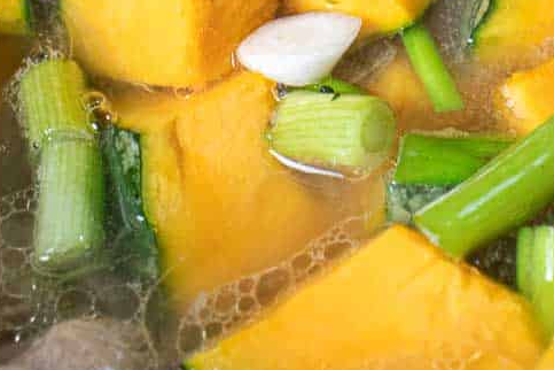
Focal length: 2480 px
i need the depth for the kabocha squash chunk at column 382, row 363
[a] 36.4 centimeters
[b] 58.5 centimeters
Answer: a
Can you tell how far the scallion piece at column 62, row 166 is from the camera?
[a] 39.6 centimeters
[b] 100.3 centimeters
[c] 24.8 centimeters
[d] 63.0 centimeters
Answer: a
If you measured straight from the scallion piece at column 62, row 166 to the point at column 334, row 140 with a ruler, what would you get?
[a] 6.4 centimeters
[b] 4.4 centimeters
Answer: b
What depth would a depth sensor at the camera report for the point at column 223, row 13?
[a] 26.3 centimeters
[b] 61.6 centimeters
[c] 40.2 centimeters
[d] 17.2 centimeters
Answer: c
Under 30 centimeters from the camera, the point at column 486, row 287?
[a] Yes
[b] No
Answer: b
